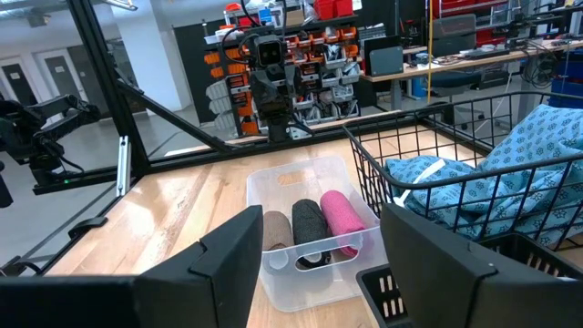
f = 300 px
Operator: Give me the in-plane correction for aiming the gripper at the pink roll. Answer in centimeters.
Robot: 5cm right, then 13cm down
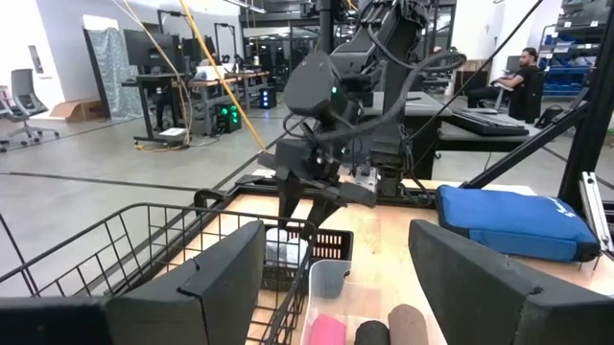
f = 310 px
Operator: Give me the in-plane correction for aiming the gripper at the brown roll at pixel (406, 317). Answer in centimeters.
Robot: 9cm right, then 20cm down
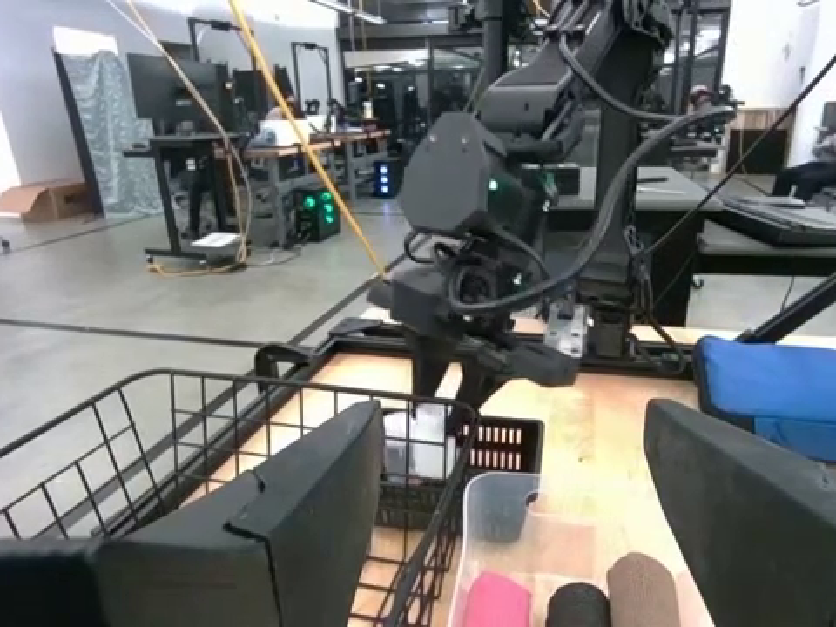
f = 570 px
Operator: Give me the in-plane correction for aiming the gripper at the brown roll at pixel (640, 577). Answer in centimeters.
Robot: 9cm right, then 20cm down
